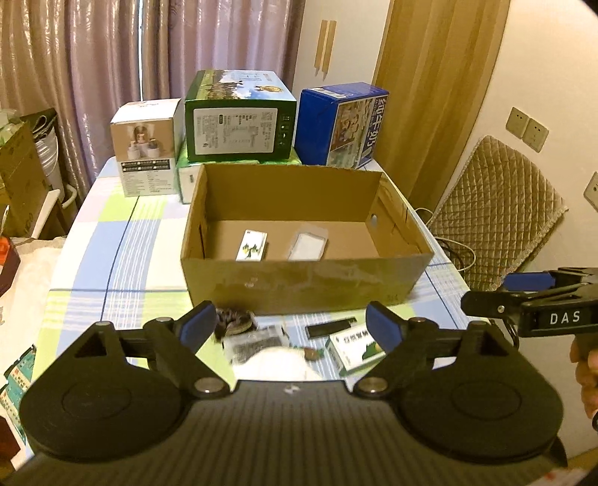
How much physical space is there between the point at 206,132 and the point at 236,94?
8.8cm

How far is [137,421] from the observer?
0.138 feet

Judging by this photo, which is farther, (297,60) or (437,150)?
(297,60)

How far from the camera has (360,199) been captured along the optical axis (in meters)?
0.54

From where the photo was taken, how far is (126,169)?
50.2cm

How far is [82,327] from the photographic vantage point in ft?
1.07

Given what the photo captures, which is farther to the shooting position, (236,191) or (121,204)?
(121,204)

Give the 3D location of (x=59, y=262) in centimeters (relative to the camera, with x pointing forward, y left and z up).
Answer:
(39.3, 44.5, -4.8)

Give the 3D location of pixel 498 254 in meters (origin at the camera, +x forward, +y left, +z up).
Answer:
(0.750, -0.697, -0.056)

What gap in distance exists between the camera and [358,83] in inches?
26.19

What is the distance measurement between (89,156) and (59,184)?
0.835 ft

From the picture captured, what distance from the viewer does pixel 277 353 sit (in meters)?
0.32

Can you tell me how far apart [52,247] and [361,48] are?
121.7cm

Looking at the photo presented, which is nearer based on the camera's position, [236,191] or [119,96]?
[236,191]

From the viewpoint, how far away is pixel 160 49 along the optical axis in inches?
40.86

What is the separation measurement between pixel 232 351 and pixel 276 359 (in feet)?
0.21

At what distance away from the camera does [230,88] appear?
0.47 meters

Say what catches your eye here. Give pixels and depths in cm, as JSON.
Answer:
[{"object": "counter", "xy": [112, 239], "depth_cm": 45.8}, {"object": "open cardboard box", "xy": [299, 284], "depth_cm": 35.3}]
